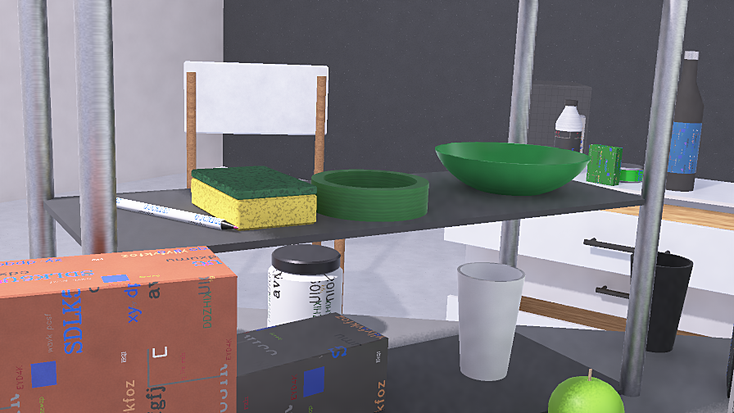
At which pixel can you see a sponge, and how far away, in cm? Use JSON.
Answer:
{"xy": [254, 197], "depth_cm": 55.8}

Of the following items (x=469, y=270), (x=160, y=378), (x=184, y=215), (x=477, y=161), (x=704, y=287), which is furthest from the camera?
(x=704, y=287)

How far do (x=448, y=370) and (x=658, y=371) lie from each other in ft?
0.74

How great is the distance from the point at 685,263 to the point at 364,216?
46.7 cm

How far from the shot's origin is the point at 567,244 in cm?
160.3

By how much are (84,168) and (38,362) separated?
0.452ft

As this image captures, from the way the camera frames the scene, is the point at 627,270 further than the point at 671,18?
Yes

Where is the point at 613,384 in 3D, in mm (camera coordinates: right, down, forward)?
(242, 175, 789)

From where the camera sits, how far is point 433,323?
0.95 meters

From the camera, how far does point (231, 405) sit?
407 millimetres

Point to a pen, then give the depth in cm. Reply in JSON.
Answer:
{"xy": [174, 215], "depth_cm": 57.8}

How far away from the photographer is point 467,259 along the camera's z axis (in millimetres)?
1863

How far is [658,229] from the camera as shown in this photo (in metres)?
0.74

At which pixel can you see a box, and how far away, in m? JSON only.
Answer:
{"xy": [312, 367], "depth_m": 0.654}

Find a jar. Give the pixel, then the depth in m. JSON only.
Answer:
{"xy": [304, 283], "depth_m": 0.833}

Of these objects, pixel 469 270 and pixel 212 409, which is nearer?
pixel 212 409

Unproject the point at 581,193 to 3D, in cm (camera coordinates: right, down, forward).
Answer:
(20.1, -1.2, 75.4)

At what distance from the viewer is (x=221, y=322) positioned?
0.40 metres

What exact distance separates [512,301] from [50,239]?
0.42 m

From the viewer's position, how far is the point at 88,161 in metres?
0.46

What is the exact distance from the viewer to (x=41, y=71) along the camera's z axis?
0.61 meters
